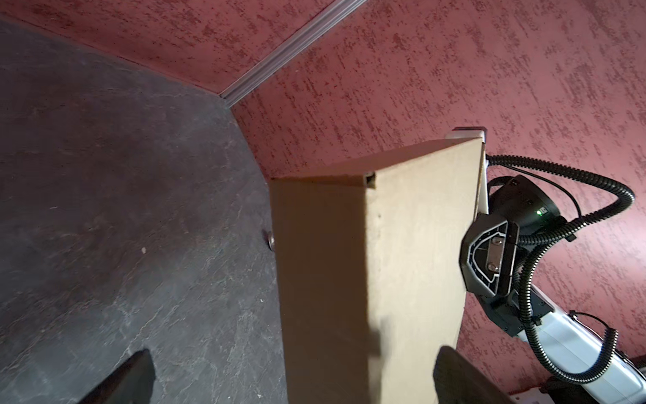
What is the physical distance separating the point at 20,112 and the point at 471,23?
0.826 metres

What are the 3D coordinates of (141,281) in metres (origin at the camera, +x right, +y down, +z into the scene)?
(-0.205, 0.084, 0.302)

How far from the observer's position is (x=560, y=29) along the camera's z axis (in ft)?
2.183

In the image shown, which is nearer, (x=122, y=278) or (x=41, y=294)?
(x=41, y=294)

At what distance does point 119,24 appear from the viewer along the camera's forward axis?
400 millimetres

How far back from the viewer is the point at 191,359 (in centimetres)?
32.0

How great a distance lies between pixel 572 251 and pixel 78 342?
930 millimetres

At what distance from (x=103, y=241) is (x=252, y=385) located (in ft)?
0.872

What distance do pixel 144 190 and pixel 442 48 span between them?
70.1cm

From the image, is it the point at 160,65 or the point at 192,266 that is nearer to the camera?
the point at 192,266

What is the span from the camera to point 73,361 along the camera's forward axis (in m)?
0.216

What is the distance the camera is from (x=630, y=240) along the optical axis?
0.706 meters

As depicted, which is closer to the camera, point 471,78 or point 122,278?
point 122,278

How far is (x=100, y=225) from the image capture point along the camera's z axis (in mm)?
286

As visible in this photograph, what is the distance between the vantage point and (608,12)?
650mm

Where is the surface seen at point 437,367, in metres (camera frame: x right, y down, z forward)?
(0.037, 0.050, 0.098)

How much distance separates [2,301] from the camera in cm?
19.1
